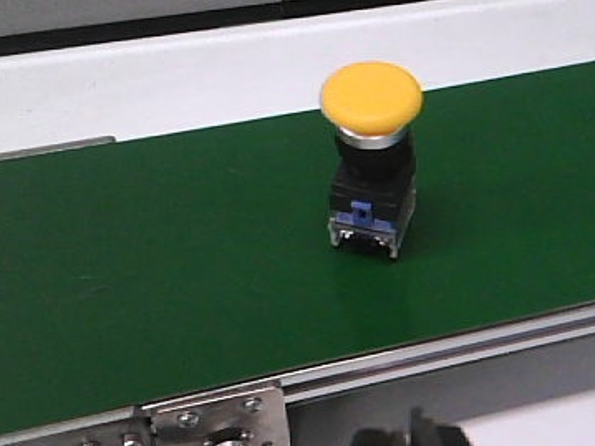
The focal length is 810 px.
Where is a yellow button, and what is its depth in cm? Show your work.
Location: (372, 98)
Endpoints: (322, 98), (421, 98)
Apparent size = 421 - 322 = 99 px
Real size ≈ 3.5 cm
Depth = focal length × real size / apparent size = 810 × 3.5 / 99 = 28.6 cm
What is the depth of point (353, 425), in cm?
37.9
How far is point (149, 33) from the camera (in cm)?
56.8
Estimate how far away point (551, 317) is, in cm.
32.9
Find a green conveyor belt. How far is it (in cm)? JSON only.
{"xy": [135, 272], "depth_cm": 34.2}
